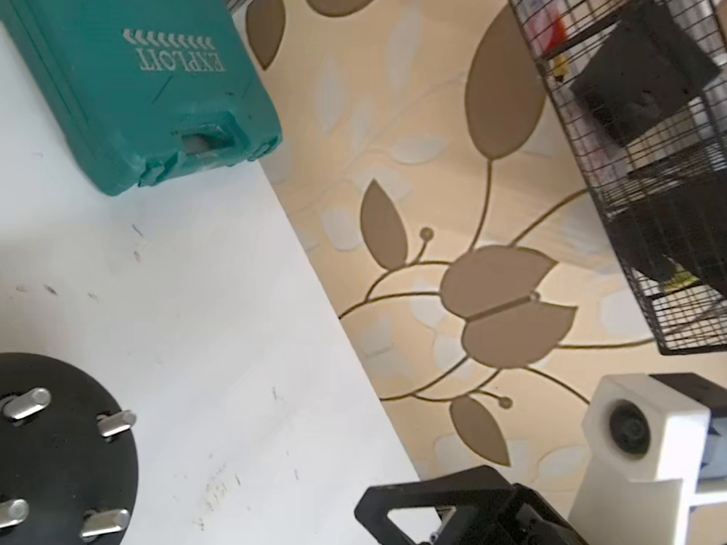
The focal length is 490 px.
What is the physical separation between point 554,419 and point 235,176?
0.486 meters

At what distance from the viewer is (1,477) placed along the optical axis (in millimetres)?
162

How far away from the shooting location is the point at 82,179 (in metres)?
0.371

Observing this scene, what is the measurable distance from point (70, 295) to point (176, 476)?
0.150 m

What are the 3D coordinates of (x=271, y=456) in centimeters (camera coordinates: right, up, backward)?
(-8.7, -16.3, -43.8)

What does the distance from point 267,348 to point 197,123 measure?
0.700 feet

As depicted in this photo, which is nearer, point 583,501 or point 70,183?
point 583,501

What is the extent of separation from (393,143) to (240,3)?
0.250 metres

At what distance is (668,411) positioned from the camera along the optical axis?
204 mm

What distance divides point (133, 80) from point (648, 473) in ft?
1.356

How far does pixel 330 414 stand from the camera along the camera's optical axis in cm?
53.7

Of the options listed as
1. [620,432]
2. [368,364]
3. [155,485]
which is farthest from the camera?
[368,364]

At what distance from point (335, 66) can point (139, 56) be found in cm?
26.8

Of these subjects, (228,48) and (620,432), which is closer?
(620,432)

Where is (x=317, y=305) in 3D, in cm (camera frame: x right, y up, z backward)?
(-5.9, -3.9, -59.2)

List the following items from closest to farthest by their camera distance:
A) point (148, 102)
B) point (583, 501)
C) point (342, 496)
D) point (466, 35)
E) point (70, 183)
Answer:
point (583, 501) → point (70, 183) → point (148, 102) → point (342, 496) → point (466, 35)

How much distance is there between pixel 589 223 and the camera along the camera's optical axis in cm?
57.0

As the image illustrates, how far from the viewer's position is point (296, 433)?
0.479 metres

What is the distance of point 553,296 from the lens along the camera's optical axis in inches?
23.78

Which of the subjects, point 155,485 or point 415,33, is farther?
point 415,33

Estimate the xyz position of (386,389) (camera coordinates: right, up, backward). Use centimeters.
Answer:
(3.0, -16.2, -71.2)

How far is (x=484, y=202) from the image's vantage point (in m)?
0.600

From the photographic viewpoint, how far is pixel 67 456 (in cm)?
18.3
